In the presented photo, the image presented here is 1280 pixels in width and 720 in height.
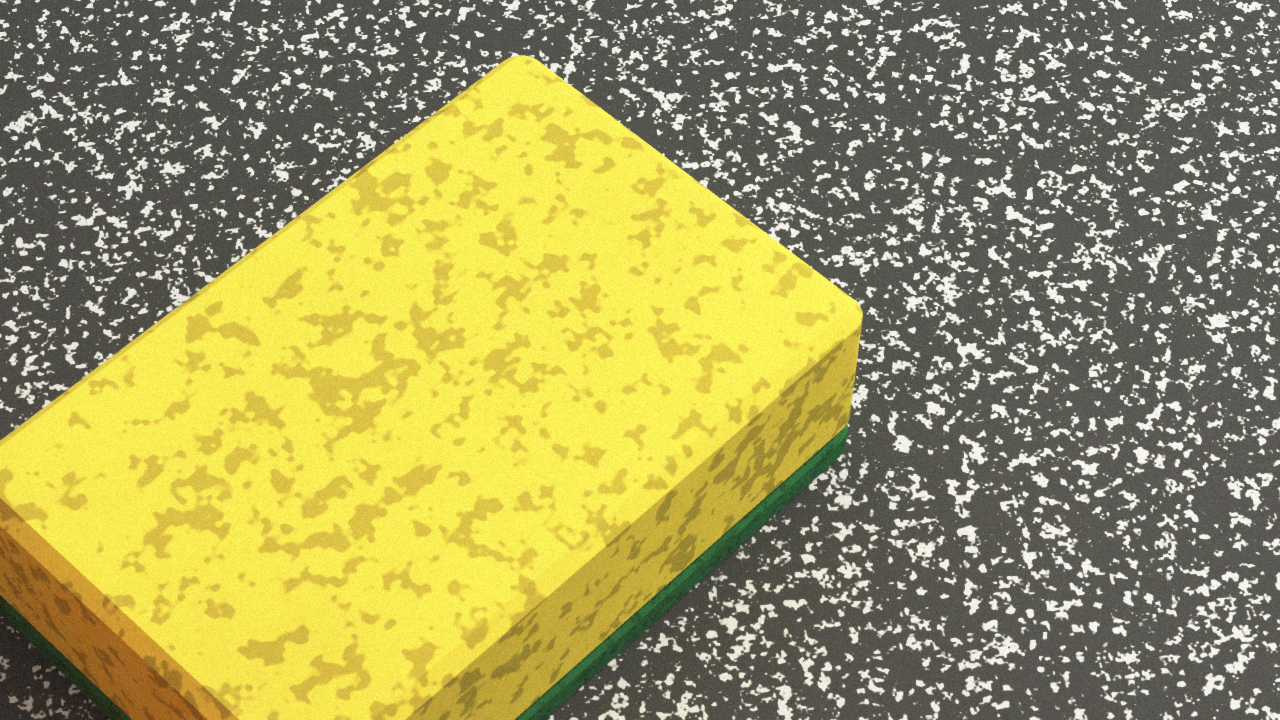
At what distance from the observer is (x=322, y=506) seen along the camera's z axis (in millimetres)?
373

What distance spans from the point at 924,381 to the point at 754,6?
7.4 centimetres

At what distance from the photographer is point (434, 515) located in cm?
37.2

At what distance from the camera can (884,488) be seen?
16.35 inches

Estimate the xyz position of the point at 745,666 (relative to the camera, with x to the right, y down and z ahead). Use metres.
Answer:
(0.014, 0.040, 0.399)

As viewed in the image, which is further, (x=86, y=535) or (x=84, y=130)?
(x=84, y=130)

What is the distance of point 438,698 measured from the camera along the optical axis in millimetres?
362

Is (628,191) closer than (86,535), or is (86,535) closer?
(86,535)

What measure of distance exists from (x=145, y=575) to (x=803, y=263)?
95mm

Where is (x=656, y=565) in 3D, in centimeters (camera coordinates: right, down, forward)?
(0.2, 2.6, 38.9)

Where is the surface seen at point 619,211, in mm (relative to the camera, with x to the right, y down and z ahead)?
(-3, -20, 400)

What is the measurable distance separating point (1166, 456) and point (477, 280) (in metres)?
0.100

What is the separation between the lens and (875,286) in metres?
0.435

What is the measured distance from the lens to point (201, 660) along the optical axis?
360 mm

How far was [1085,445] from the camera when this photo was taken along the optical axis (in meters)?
0.420

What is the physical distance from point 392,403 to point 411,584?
2.7cm

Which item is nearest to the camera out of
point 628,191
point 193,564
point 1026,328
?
point 193,564

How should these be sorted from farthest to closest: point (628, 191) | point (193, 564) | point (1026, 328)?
point (1026, 328)
point (628, 191)
point (193, 564)

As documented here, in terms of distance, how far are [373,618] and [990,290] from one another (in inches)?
4.59

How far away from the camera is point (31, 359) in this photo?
42.5 cm

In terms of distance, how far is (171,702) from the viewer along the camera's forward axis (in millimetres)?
365

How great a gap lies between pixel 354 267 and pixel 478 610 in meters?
0.055
